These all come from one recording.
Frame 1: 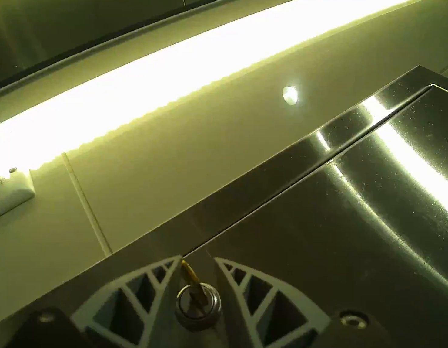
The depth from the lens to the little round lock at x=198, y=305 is 5.2 in.
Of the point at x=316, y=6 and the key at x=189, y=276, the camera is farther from the point at x=316, y=6.
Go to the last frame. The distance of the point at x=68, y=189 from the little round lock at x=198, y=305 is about 5.2 in.
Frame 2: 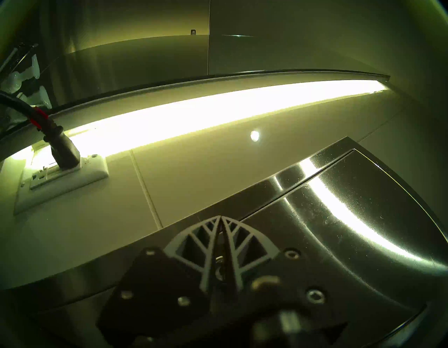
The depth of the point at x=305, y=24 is 42.0 in.
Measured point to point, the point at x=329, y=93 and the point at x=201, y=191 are 17.3 in apart.
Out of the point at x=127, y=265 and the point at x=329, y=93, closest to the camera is the point at x=127, y=265.
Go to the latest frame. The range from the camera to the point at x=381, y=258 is 4.8 in.
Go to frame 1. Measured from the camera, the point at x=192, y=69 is 11.8 in away.
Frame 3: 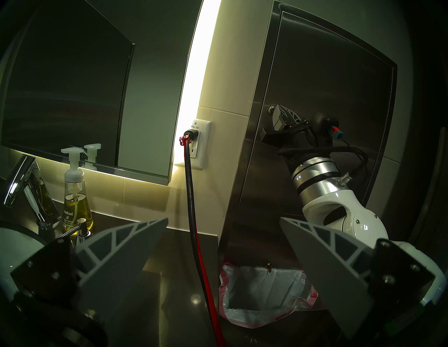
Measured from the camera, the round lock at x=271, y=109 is 15.6 in away.
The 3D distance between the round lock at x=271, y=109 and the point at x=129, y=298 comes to 19.2 in.
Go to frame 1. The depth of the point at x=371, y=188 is 6.8 in.
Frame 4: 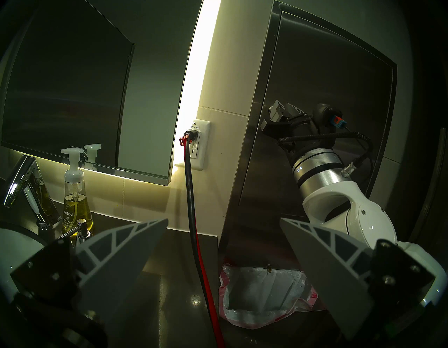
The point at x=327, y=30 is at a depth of 13.8 in.
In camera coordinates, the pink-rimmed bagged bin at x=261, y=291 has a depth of 24.7 in.
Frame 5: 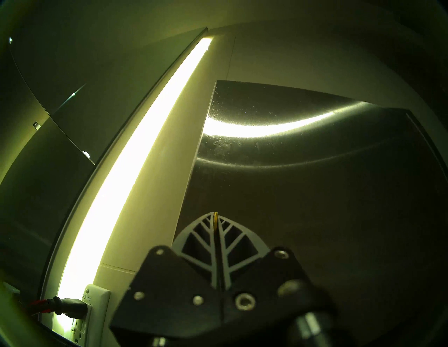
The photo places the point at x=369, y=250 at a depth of 5.9 in.
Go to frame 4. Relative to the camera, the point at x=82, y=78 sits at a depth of 12.3 in.
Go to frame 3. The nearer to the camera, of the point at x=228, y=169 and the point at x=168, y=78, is the point at x=168, y=78.
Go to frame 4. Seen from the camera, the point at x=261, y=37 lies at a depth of 14.1 in.
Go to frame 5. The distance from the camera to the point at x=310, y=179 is 8.2 in.
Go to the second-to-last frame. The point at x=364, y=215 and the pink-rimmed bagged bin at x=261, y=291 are 24.4 in apart.
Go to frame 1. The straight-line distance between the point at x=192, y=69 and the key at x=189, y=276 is 8.9 in.
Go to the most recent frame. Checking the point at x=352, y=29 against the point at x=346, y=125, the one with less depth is the point at x=346, y=125.
